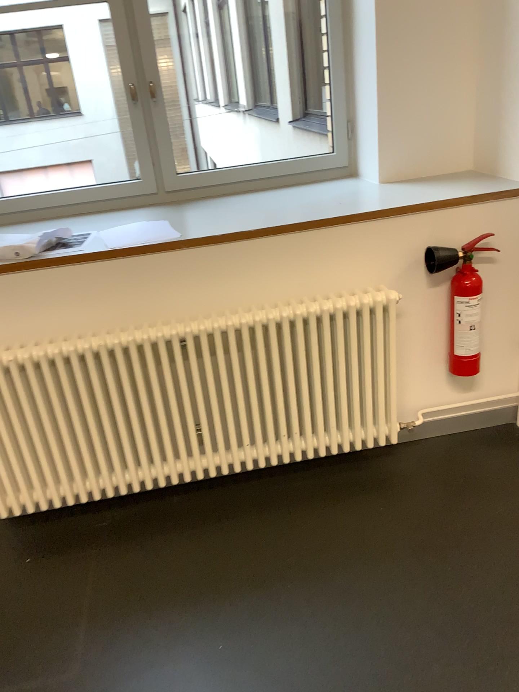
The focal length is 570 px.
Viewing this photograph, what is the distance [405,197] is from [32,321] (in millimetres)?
1401

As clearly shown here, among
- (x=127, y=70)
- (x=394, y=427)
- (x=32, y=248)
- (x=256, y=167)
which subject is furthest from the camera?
(x=256, y=167)

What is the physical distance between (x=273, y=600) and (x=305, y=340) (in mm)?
822

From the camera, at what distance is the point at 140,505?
2150 mm

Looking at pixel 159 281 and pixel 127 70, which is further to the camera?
pixel 127 70

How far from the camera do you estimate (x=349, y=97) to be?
8.23 ft

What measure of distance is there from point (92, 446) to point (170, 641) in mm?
686

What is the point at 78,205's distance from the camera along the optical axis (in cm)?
254

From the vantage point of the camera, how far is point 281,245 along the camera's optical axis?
1.96 meters

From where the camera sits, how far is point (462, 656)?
4.88 ft

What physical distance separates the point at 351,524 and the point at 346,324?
68cm

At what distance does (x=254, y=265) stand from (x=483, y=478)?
1.14m

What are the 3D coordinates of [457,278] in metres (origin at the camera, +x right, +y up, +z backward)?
(0.70, 0.21, -2.02)

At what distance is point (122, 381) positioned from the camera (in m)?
1.93

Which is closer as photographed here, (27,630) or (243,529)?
(27,630)

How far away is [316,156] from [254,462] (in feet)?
4.71

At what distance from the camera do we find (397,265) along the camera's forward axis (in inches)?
81.2

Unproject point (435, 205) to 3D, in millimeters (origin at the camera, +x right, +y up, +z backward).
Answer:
(616, 463, -1996)

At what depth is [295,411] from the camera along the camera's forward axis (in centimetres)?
209

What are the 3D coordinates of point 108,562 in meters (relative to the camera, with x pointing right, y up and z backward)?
(-0.50, -0.75, -1.92)

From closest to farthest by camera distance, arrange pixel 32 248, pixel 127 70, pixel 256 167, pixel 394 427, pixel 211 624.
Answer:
pixel 211 624 < pixel 32 248 < pixel 394 427 < pixel 127 70 < pixel 256 167

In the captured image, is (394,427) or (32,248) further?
(394,427)

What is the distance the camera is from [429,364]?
2.24m
